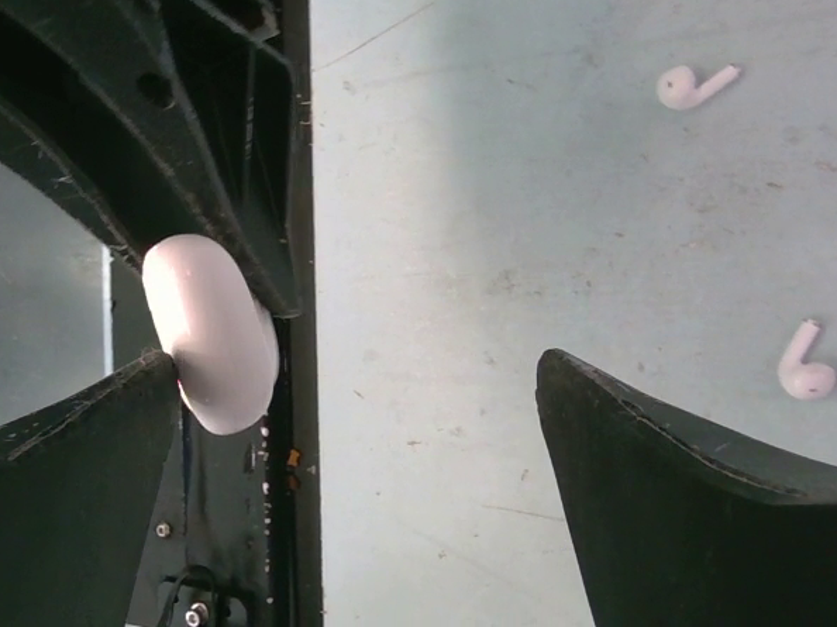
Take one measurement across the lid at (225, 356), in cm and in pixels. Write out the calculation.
True size ~ 5.6 cm
Opposite edges: (176, 235), (253, 423)
Size in the image = sqrt((253 - 176)**2 + (423 - 235)**2) = 203 px
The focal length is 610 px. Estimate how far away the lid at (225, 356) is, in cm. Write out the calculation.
Distance = focal length * true size / size in the image = 610 * 5.6 / 203 = 16.8 cm
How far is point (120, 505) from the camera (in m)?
0.11
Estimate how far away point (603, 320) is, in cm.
28.0
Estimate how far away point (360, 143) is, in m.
0.33
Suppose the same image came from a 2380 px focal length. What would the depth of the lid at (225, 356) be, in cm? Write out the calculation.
Distance = focal length * true size / size in the image = 2380 * 5.6 / 203 = 65.7 cm
